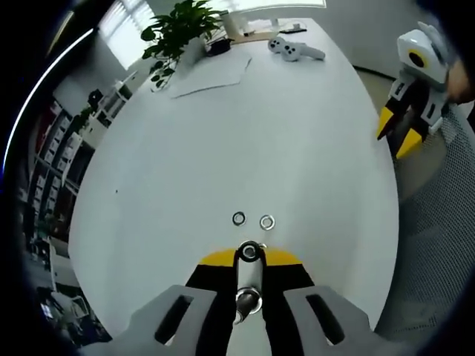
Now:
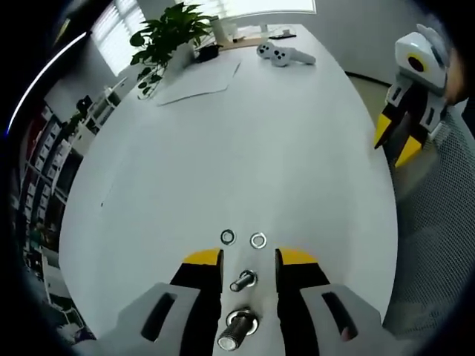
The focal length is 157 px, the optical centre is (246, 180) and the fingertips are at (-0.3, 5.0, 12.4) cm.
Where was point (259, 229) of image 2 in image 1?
[268, 212]
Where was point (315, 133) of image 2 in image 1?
[323, 125]
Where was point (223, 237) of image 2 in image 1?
[235, 219]
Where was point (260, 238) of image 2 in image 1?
[269, 220]
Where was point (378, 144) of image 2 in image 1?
[380, 135]
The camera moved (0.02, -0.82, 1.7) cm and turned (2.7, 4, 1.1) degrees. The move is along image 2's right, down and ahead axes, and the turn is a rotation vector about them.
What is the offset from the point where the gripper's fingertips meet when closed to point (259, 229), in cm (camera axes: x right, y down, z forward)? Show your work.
Same point in image 1: (268, 212)
Lens distortion: too large to triangulate
Estimated depth ~ 18.0 cm
Right of the camera ~ 1.6 cm
Down from the camera ~ 5.8 cm
Offset = (right, down, depth) - fingertips = (1.6, 5.8, 18.0) - (-0.3, 5.0, 12.4) = (1.9, 0.8, 5.6) cm
Would closing now pinch that exact spot? no
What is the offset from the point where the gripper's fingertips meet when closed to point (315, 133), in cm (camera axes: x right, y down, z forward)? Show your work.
Same point in image 1: (323, 125)
Lens distortion: too large to triangulate
Estimated depth ~ 22.5 cm
Right of the camera ~ 11.1 cm
Down from the camera ~ -7.6 cm
Offset = (right, down, depth) - fingertips = (11.1, -7.6, 22.5) - (-0.3, 5.0, 12.4) = (11.4, -12.6, 10.1) cm
Would closing now pinch that exact spot? no
